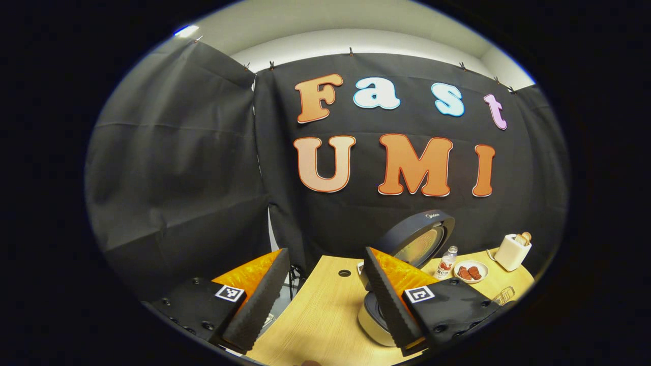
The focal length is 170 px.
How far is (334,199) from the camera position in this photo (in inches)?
33.21

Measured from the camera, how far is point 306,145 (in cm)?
84.9

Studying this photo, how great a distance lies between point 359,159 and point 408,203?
1.108 ft

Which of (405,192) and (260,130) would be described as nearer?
(405,192)

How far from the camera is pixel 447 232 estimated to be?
0.957 feet

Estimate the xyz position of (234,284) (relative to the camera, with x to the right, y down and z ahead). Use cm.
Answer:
(-5.9, 7.4, 7.5)

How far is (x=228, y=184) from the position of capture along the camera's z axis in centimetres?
67.7

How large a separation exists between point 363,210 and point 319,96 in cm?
73.6

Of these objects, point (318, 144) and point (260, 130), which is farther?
point (260, 130)

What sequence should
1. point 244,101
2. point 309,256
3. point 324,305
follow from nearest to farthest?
point 324,305
point 244,101
point 309,256

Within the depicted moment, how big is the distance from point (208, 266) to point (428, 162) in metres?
1.11

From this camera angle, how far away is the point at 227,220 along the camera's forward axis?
2.071 feet

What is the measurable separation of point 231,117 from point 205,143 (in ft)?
0.87

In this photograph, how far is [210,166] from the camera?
581 mm

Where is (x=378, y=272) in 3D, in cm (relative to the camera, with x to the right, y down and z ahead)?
(3.9, 7.3, 9.9)

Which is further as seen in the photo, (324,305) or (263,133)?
(263,133)

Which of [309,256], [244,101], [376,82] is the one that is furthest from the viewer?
[309,256]

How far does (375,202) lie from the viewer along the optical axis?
759 mm

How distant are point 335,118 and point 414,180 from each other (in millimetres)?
515

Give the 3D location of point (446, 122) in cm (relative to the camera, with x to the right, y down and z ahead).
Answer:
(60.3, -35.4, 58.0)

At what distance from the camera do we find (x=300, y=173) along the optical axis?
2.932ft

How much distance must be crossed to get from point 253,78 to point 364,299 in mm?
1493

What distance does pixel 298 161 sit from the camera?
0.89 metres
